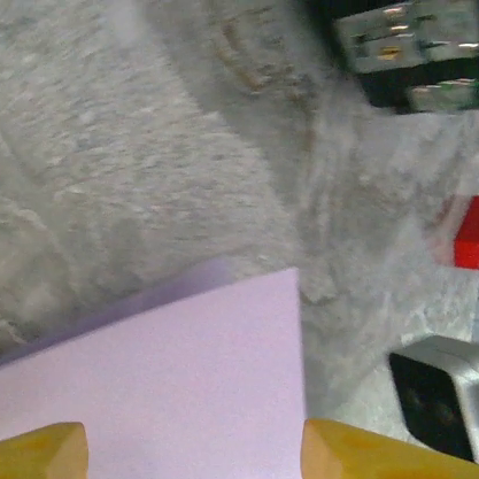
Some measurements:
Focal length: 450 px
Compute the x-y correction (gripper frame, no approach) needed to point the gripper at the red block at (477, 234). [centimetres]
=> right: 24.3 / down: 6.0
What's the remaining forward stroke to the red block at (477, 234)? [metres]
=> 0.292
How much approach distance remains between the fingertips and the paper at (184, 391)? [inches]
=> 2.0
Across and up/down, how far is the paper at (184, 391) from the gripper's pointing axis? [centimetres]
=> left: 0.2 / down: 2.8
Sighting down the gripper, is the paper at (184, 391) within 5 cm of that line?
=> yes
